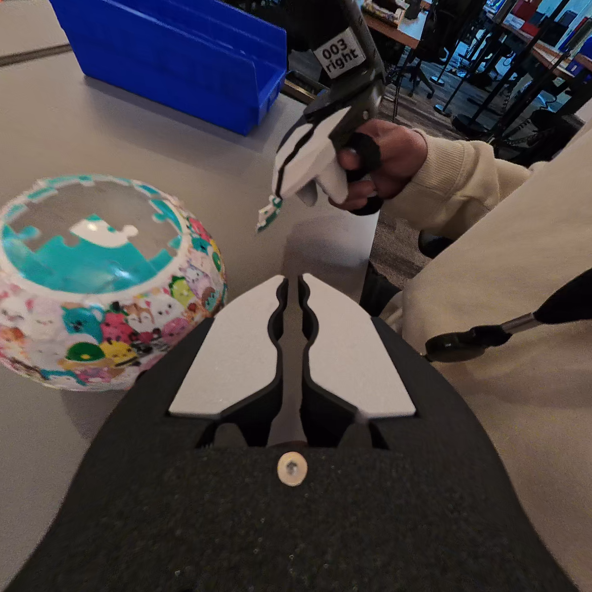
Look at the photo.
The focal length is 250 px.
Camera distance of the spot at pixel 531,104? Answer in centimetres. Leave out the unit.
298.4
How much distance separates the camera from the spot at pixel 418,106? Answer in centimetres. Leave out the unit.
299.9
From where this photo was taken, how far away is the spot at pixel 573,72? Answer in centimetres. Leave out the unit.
191.8
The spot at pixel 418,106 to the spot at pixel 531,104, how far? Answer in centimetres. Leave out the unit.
134.2
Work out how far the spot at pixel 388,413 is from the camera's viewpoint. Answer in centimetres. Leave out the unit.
6.3
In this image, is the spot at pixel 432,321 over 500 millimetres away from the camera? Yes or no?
no
